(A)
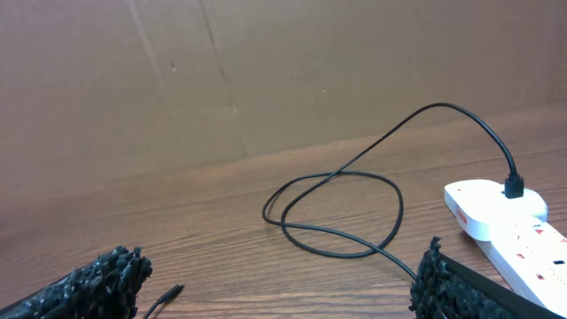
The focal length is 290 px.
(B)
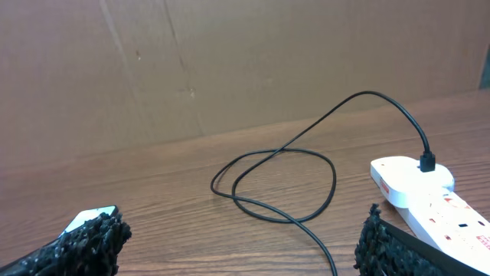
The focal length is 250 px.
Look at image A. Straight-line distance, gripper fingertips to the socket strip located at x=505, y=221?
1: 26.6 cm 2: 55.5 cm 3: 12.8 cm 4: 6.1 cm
1
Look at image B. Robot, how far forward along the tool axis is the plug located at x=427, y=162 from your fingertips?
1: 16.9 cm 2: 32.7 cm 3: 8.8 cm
1
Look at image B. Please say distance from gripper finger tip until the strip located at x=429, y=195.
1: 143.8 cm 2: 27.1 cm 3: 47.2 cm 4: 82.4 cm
2
